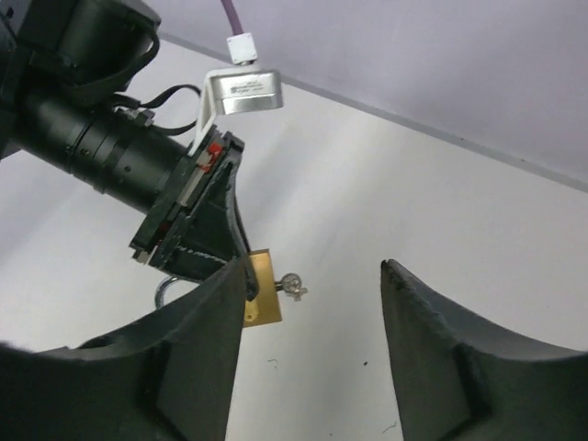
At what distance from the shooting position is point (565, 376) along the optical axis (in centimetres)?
4.0

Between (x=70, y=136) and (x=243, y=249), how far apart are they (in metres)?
0.134

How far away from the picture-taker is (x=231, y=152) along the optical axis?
0.876ft

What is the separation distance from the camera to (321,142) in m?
0.592

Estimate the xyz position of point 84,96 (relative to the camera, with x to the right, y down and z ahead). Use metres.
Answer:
(-0.127, -0.075, 0.248)

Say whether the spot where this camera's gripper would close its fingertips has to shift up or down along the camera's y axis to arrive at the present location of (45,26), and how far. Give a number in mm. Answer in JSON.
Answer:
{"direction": "up", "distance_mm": 123}

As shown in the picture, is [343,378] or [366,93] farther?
[366,93]

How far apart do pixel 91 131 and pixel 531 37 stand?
1.546 feet

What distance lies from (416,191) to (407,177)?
2.6 centimetres

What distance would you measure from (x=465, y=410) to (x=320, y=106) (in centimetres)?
61.4

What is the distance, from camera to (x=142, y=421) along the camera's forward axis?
62 millimetres

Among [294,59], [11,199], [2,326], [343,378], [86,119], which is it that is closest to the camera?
[86,119]

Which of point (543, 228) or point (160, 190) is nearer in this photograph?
point (160, 190)

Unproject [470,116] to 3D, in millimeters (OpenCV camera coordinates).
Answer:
(258, -152, 563)

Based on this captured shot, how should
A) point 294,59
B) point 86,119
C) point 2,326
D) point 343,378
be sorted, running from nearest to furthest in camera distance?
1. point 86,119
2. point 343,378
3. point 2,326
4. point 294,59

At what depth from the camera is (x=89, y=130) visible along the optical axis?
0.840 ft

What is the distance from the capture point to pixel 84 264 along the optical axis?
503 mm

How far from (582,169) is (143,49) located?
1.864 ft

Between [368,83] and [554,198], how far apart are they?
0.316 metres

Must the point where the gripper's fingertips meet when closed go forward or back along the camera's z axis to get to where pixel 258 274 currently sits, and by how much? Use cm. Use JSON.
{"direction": "forward", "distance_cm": 17.2}

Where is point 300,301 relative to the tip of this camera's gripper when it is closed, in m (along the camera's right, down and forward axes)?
(0.001, 0.076, 0.309)

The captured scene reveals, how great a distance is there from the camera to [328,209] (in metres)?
0.526

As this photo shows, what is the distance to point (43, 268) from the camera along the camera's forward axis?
503 millimetres

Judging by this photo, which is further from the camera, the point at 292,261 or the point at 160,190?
the point at 292,261

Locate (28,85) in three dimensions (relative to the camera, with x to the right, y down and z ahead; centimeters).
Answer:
(-15.8, -8.0, 24.4)

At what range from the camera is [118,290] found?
0.481 meters

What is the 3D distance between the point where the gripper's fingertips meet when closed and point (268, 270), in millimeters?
178
